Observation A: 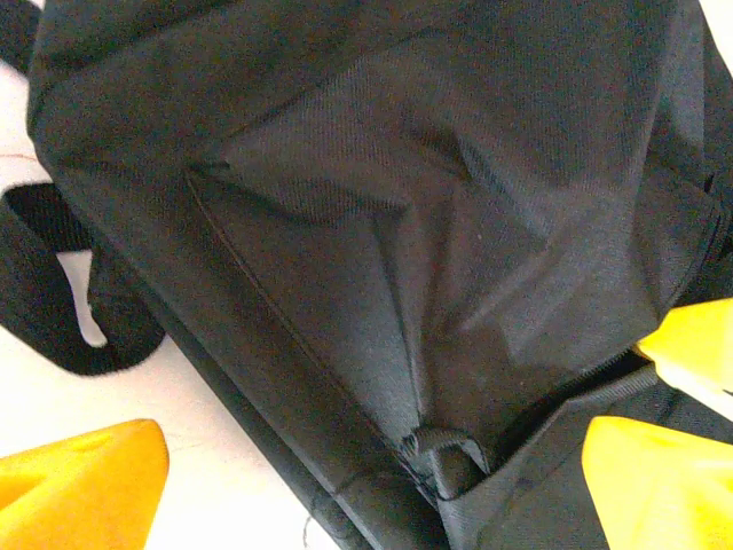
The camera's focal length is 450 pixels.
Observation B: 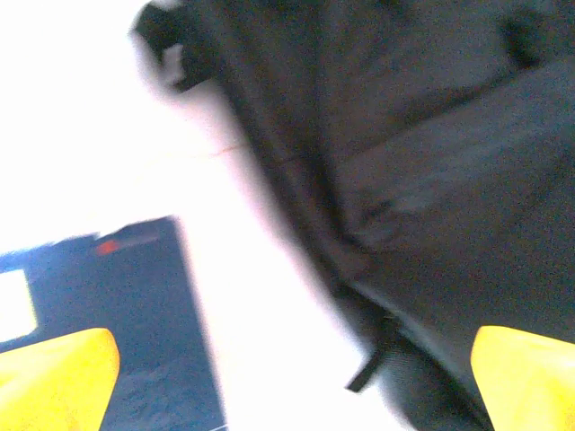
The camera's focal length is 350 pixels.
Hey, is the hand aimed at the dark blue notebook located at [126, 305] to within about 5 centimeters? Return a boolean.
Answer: False
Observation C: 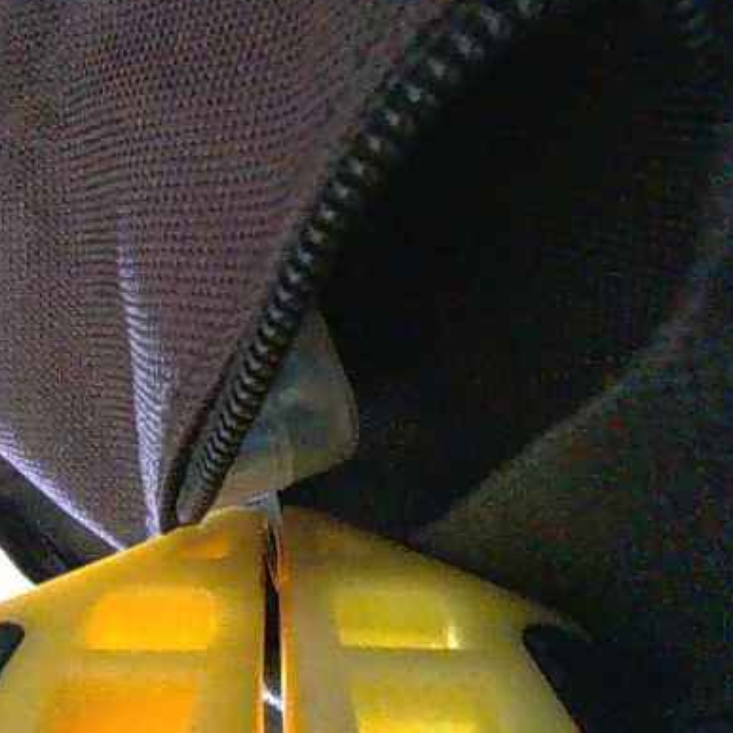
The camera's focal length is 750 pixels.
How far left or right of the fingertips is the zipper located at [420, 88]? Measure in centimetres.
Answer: 1.0 centimeters right.
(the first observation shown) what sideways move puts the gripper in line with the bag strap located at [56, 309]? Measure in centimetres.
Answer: 10.4 centimeters left.
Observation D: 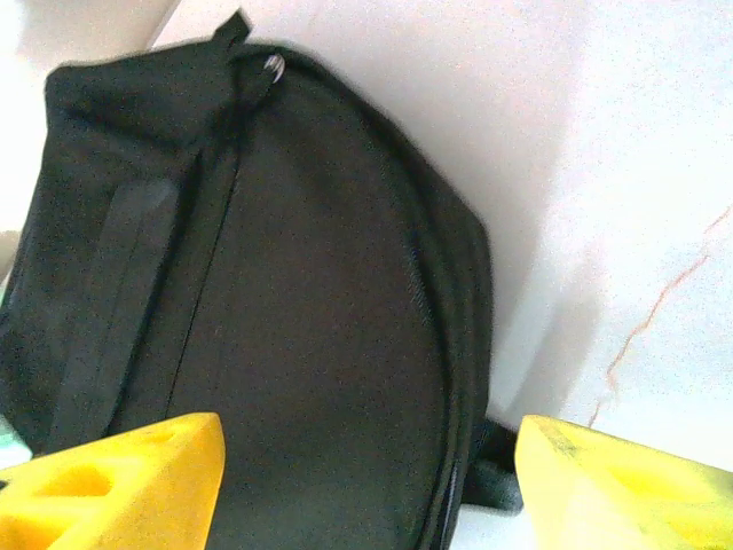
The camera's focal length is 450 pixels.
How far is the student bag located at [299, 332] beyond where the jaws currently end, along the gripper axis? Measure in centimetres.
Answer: Approx. 12.1 centimeters.
